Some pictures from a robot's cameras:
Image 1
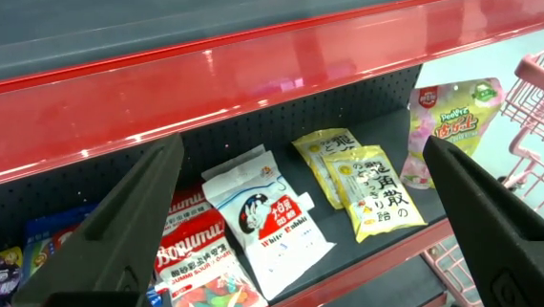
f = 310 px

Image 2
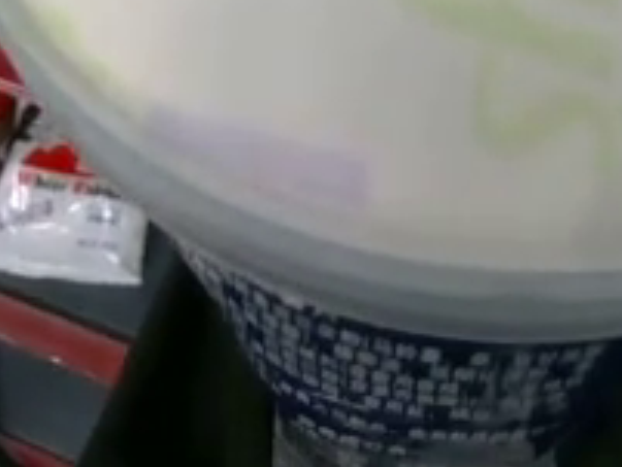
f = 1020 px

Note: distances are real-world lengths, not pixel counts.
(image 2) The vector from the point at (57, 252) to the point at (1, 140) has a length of 4.2in.
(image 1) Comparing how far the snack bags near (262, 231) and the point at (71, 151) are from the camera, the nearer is the point at (71, 151).
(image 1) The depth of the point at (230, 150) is 24.8in.
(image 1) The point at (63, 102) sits 5.5in from the camera.
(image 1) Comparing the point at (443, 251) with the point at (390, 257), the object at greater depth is the point at (443, 251).
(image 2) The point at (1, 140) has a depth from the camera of 30.8in.
